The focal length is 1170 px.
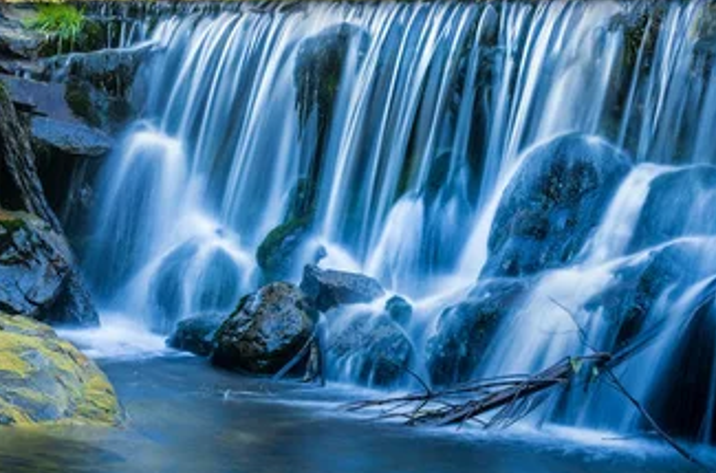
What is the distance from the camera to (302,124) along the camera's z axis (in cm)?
1104

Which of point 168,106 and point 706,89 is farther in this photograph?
point 168,106

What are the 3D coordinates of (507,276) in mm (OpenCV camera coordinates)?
(1124, 300, 8845)

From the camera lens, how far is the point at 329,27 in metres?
11.3

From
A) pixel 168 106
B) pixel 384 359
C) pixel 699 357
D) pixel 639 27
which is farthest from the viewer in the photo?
pixel 168 106

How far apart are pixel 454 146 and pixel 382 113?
86 centimetres

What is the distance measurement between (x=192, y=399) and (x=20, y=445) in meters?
1.79

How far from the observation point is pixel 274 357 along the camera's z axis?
793cm

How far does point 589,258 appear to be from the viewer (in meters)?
8.48

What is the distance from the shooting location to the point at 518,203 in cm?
920

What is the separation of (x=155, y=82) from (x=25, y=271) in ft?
11.5

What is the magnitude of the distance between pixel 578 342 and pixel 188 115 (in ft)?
17.7

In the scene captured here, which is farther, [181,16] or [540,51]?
[181,16]

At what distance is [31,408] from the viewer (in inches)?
221

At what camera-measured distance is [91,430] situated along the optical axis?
18.5ft

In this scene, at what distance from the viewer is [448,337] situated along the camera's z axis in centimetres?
786

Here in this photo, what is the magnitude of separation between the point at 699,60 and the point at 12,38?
679 centimetres

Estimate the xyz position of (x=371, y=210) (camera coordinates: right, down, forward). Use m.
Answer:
(0.11, -0.23, 10.28)

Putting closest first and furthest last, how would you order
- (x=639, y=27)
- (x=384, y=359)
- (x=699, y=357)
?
(x=699, y=357) → (x=384, y=359) → (x=639, y=27)

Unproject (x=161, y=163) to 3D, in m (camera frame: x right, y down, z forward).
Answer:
(-1.88, -0.70, 11.16)

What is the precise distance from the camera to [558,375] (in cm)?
689

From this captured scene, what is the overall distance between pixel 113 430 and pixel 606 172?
4.80 meters
